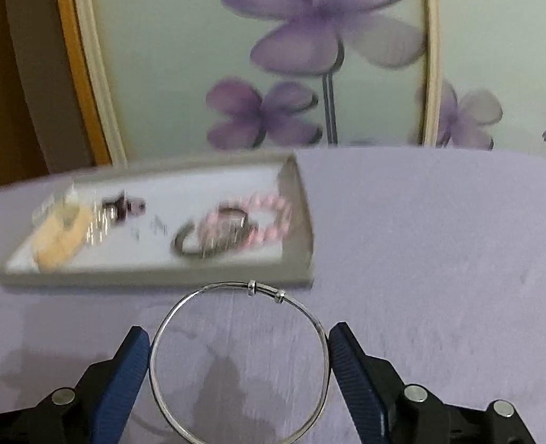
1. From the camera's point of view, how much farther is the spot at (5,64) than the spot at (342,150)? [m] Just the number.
0.733
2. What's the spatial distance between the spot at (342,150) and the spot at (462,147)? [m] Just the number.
0.620
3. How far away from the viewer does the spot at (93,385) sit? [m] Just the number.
0.070
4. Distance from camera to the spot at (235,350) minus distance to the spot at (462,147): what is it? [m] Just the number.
-0.644
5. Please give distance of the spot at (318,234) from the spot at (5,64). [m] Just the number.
1.951
